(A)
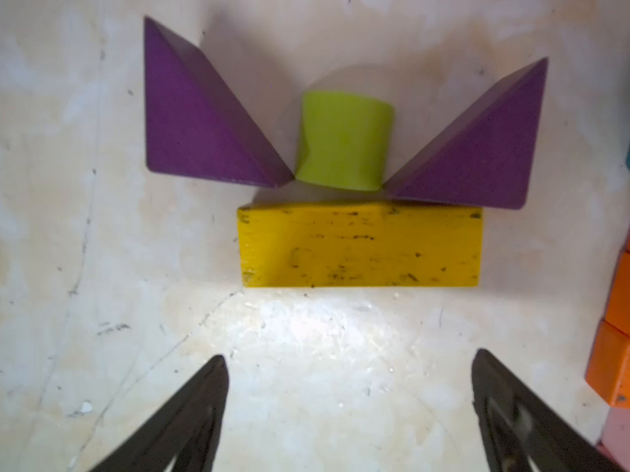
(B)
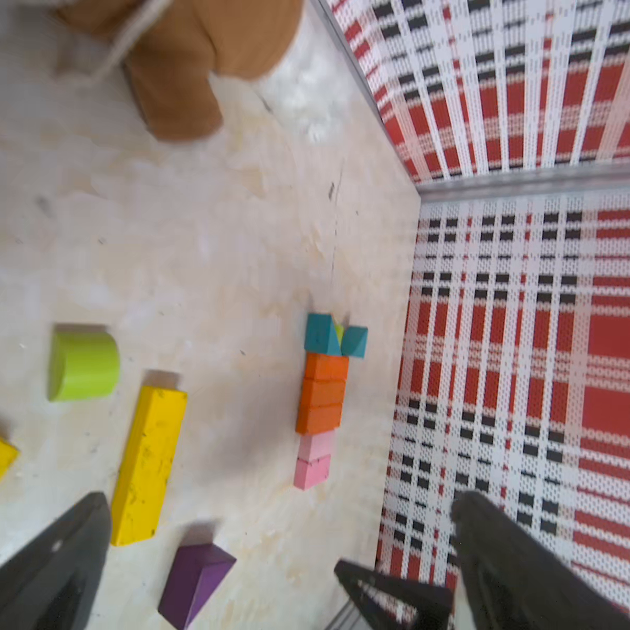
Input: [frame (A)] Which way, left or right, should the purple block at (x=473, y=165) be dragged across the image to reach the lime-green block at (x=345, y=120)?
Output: Left
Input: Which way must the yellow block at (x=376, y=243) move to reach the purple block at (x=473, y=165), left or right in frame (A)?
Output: Right
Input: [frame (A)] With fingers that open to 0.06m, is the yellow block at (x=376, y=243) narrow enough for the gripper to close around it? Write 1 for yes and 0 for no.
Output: 1
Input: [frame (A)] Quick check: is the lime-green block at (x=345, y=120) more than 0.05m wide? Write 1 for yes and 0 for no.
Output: 0
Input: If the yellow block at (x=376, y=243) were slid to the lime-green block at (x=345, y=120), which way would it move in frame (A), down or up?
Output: Up
